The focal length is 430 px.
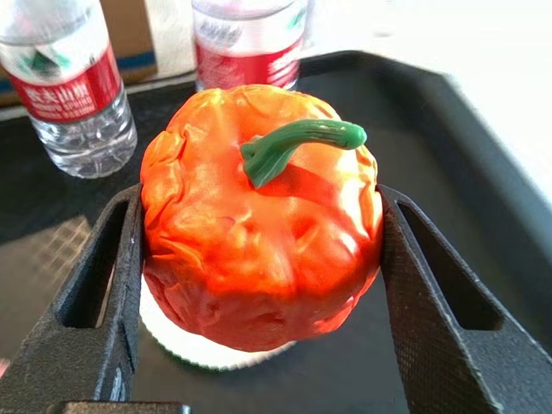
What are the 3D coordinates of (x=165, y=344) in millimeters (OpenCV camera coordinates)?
(-64, 80, 245)

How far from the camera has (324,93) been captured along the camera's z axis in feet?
1.257

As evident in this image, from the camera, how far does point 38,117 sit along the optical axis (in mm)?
265

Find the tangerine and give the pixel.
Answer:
(257, 238)

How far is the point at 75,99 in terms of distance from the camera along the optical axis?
10.15 inches

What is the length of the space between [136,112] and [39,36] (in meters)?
0.141

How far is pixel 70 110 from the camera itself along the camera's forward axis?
26.3 cm

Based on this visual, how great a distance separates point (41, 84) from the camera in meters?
0.243

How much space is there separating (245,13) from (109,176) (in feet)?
0.503

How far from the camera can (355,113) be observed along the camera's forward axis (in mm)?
372

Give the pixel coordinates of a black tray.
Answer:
(464, 137)

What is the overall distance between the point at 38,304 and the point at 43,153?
128 mm

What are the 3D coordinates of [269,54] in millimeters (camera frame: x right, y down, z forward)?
(-5, -107, 305)

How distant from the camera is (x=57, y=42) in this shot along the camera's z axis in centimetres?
22.8

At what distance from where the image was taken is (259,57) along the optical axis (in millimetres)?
304
